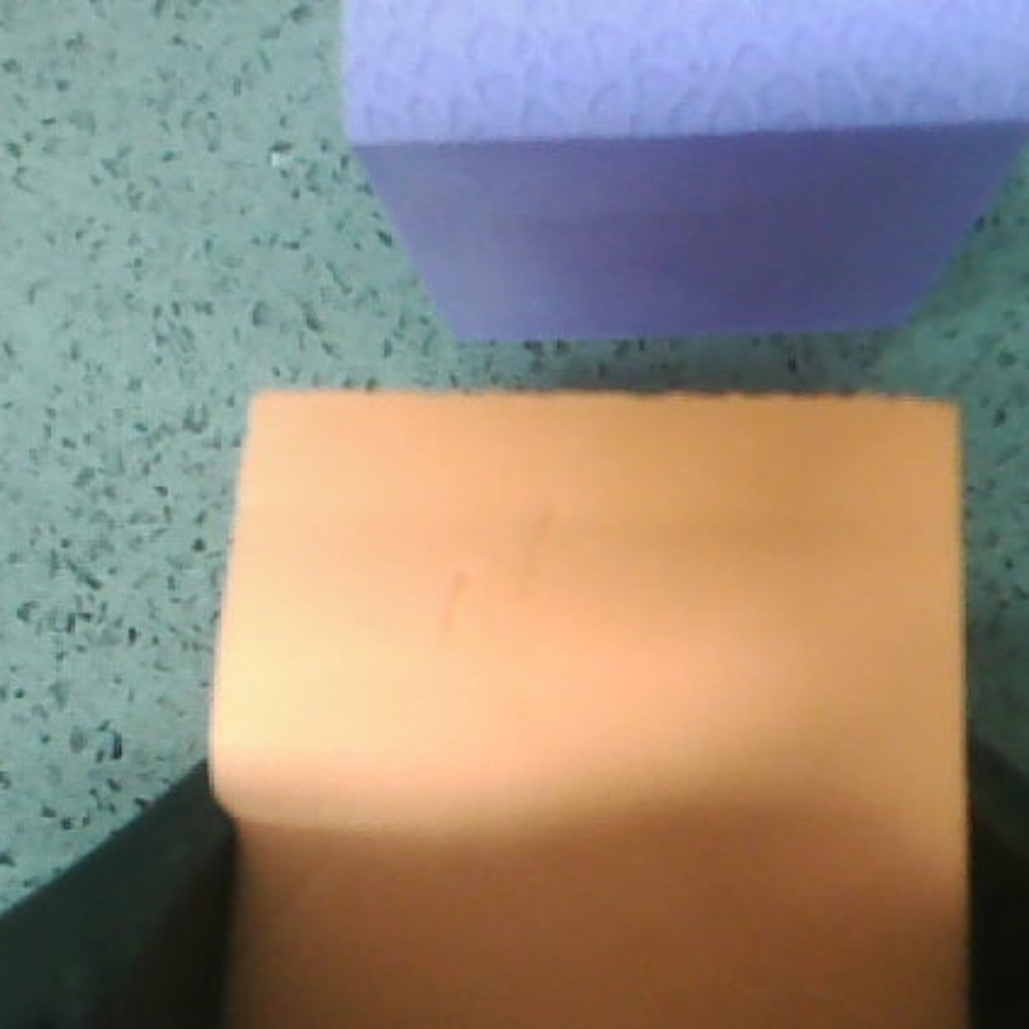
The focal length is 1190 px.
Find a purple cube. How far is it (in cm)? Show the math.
Position in the image: (609, 169)
Edges: (368, 170), (1008, 170)
Apparent span = 1008 - 368 = 640 px
Actual span ≈ 5.9 cm
Distance from the camera = focal length × actual span / apparent span = 1190 × 5.9 / 640 = 11.0 cm
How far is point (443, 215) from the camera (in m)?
0.120
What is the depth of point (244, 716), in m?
0.095
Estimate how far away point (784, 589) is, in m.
0.095
